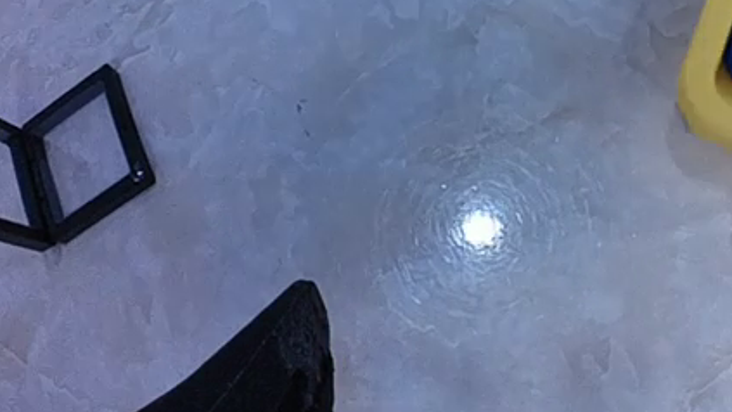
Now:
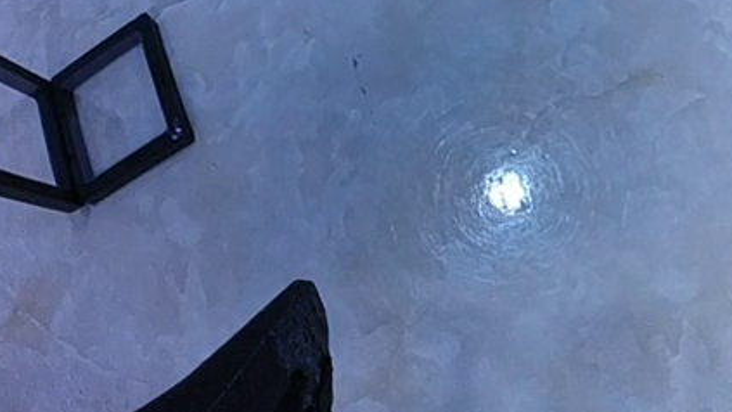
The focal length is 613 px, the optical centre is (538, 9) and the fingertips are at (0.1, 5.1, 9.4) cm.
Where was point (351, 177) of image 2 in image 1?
[298, 213]
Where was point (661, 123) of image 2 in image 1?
[583, 155]
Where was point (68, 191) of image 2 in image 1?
[40, 231]
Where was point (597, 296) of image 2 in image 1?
[528, 319]
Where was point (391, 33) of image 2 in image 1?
[332, 79]
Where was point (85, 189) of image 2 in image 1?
[56, 229]
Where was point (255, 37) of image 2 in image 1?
[208, 85]
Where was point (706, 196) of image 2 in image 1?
[629, 222]
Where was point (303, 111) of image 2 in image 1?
[253, 153]
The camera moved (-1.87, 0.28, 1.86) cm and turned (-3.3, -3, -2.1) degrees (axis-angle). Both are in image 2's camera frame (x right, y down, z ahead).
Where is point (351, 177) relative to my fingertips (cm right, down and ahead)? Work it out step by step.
Same point in image 1: (298, 213)
Lens distortion: too large to triangulate
Depth by eye ≈ 23.2 cm
Right of the camera ≈ -7.5 cm
Down from the camera ≈ 6.7 cm
Offset = (right, down, depth) - fingertips = (-7.5, 6.7, 23.2) - (0.1, 5.1, 9.4) = (-7.6, 1.6, 13.8) cm
Is that point where the fingertips would close? no
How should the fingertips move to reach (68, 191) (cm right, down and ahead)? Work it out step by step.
Same point in image 1: (40, 231)
Lens distortion: too large to triangulate
Depth by eye ≈ 21.2 cm
Right of the camera ≈ -21.3 cm
Down from the camera ≈ 8.2 cm
Offset = (right, down, depth) - fingertips = (-21.3, 8.2, 21.2) - (0.1, 5.1, 9.4) = (-21.4, 3.1, 11.8) cm
Is that point where the fingertips would close? no
